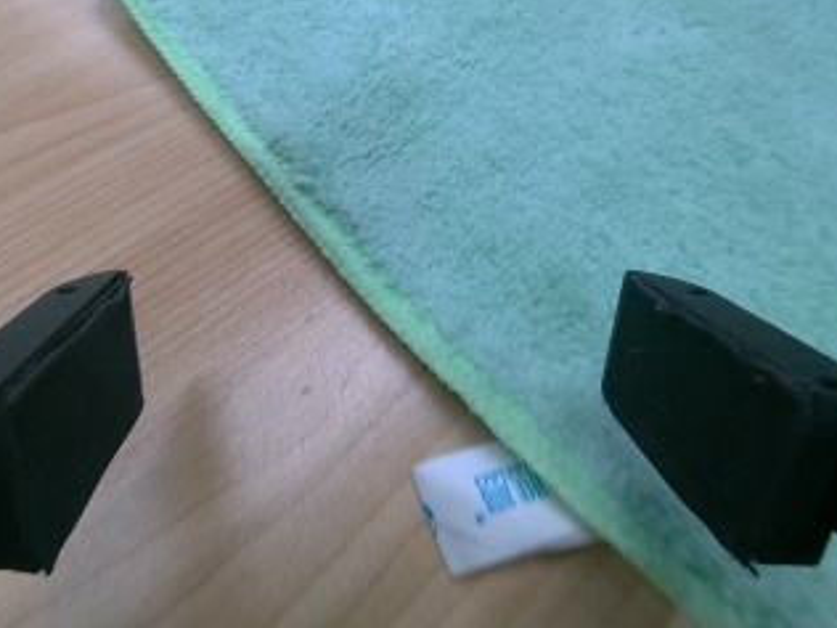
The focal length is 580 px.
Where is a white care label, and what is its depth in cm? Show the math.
Position in the image: (499, 518)
Endpoints: (487, 446), (517, 556)
Apparent size = sqrt((517 - 487)^2 + (556 - 446)^2) = 114 px
Actual size ≈ 2.0 cm
Distance from the camera = focal length * actual size / apparent size = 580 * 2.0 / 114 = 10.2 cm
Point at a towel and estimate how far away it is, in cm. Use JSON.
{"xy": [512, 144], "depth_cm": 14.3}
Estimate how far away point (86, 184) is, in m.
0.142
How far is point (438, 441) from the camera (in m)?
0.114
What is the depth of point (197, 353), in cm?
12.3
